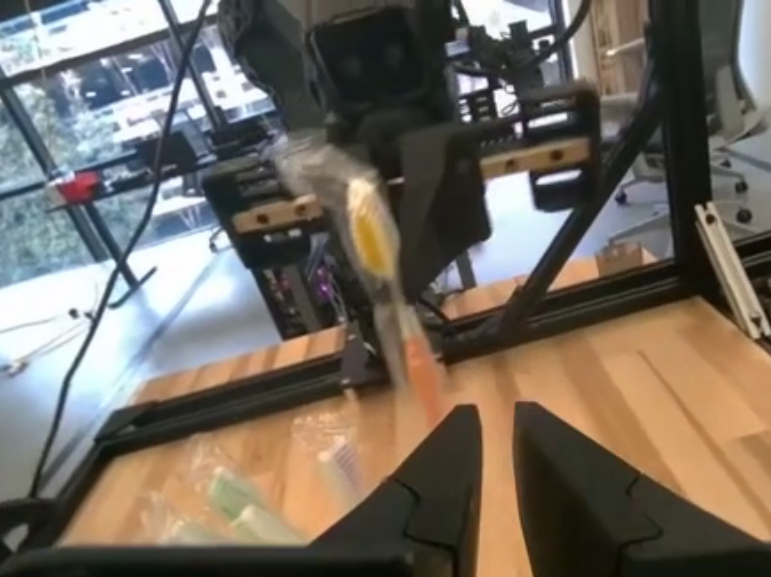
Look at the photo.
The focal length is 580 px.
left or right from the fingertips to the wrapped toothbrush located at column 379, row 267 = left
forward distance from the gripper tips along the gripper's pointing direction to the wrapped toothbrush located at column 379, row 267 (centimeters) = 9
